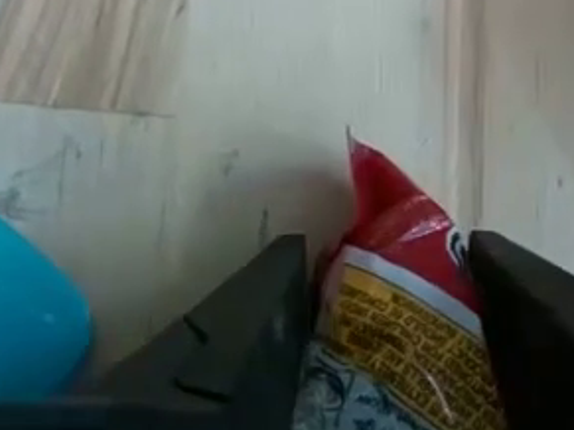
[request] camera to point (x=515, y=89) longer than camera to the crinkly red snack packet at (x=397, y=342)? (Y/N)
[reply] Y
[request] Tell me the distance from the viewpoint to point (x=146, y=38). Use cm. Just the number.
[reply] 10.5
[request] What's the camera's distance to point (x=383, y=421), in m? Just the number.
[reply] 0.085
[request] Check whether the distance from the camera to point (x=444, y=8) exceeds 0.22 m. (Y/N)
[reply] N
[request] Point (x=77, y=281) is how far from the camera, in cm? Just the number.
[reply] 10.4
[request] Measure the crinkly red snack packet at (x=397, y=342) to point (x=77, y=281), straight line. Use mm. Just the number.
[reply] 50
